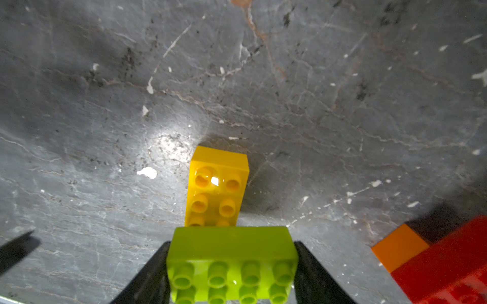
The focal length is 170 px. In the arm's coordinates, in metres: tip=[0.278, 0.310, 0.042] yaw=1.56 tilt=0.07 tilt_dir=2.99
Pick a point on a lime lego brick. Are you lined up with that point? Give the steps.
Lime lego brick: pixel (231, 263)
Spot straight below the gripper: (236, 249)
Error right in the picture ≈ -0.002 m
Error up in the picture ≈ 0.002 m
Picture right, in the arm's axes = (cos(yaw), sin(yaw)) = (cos(1.56), sin(1.56)) = (0.011, 1.000)
Picture up, in the arm's axes = (-sin(yaw), cos(yaw)) = (-1.000, 0.011)
Move = error right × picture right + error up × picture up = -0.002 × (0.011, 1.000) + 0.002 × (-1.000, 0.011) = (-0.002, -0.002) m
New position = tip + move = (0.278, 0.310) + (-0.002, -0.002) = (0.276, 0.308) m
Distance to move = √((-0.002)² + (-0.002)²) = 0.003 m
Lined up (within 0.02 m)? 0.003 < 0.02, so yes
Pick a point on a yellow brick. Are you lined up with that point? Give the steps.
Yellow brick: pixel (219, 190)
Spot straight below the gripper: (236, 249)
Error right in the picture ≈ -0.010 m
Error up in the picture ≈ 0.027 m
Picture right, in the arm's axes = (cos(yaw), sin(yaw)) = (cos(1.56), sin(1.56)) = (0.011, 1.000)
Picture up, in the arm's axes = (-sin(yaw), cos(yaw)) = (-1.000, 0.011)
Move = error right × picture right + error up × picture up = -0.010 × (0.011, 1.000) + 0.027 × (-1.000, 0.011) = (-0.027, -0.010) m
New position = tip + move = (0.278, 0.310) + (-0.027, -0.010) = (0.251, 0.300) m
Distance to move = √((-0.027)² + (-0.010)²) = 0.029 m
Lined up (within 0.02 m)? 0.029 ≥ 0.02, so no
